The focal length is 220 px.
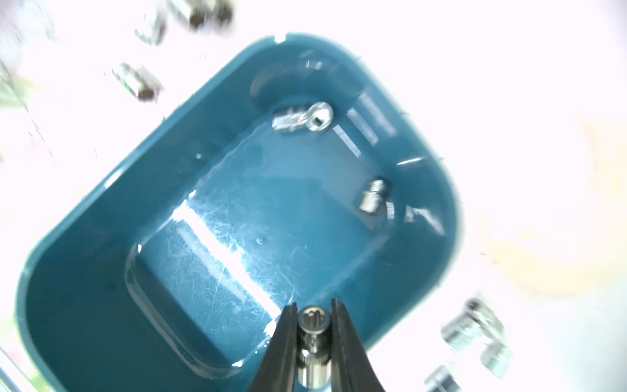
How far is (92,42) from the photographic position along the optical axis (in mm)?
189

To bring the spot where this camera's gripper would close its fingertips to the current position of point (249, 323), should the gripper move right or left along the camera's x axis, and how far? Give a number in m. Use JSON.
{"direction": "left", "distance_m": 0.053}

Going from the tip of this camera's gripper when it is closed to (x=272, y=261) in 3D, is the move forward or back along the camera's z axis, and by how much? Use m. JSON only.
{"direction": "forward", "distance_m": 0.093}

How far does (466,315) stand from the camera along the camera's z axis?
187 mm

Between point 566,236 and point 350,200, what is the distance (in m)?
0.19

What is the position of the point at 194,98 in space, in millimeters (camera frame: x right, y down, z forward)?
(-64, -48, 122)

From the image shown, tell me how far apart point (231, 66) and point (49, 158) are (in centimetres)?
20.0

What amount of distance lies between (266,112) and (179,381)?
0.21 meters

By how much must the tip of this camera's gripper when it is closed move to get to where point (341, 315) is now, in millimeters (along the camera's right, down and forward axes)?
(11, -7, -11)

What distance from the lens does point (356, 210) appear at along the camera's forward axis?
7.33 inches

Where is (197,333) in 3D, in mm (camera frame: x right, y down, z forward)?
(-97, 114, 190)

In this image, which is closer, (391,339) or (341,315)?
(341,315)

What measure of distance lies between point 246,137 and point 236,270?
0.11 meters

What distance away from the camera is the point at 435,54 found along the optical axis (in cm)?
18.6

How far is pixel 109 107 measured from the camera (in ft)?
0.62

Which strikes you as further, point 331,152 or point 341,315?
point 331,152

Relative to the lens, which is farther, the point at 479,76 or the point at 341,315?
the point at 479,76

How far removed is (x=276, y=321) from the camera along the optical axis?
0.19m

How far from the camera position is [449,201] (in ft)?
0.40

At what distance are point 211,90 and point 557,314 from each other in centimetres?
31.5

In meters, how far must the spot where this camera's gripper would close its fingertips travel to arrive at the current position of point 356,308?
0.07

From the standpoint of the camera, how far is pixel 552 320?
0.621ft

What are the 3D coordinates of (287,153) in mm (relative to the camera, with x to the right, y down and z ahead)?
(-19, -31, 186)

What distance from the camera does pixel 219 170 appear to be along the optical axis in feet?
0.61

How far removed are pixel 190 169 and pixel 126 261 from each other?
9.4 centimetres
